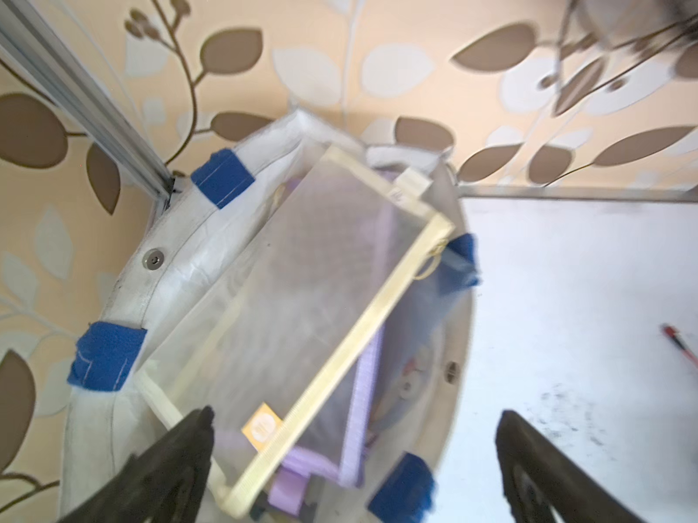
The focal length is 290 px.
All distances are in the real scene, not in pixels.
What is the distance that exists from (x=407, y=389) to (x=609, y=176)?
0.53 meters

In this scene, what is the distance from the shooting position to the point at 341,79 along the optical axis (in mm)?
341

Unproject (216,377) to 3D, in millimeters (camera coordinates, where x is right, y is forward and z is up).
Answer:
(-93, 207, -76)

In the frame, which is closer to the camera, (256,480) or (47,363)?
(256,480)

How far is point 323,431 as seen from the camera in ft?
0.63

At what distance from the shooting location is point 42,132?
0.33 metres

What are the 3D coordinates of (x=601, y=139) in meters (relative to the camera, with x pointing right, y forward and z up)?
(0.372, 0.421, 0.168)

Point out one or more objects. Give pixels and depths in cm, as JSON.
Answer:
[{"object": "lilac-trimmed pouch", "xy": [361, 399], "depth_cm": 19.4}]

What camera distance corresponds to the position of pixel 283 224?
24.5 cm

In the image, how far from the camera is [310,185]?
0.25 metres

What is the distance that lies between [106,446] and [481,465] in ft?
1.27

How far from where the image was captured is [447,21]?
0.28 m

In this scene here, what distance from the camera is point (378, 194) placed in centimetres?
22.8

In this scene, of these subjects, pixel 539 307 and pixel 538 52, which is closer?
pixel 538 52

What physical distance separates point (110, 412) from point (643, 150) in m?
0.70

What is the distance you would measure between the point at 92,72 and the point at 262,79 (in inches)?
7.62

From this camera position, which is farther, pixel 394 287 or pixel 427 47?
pixel 427 47

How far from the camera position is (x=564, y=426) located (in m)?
0.38
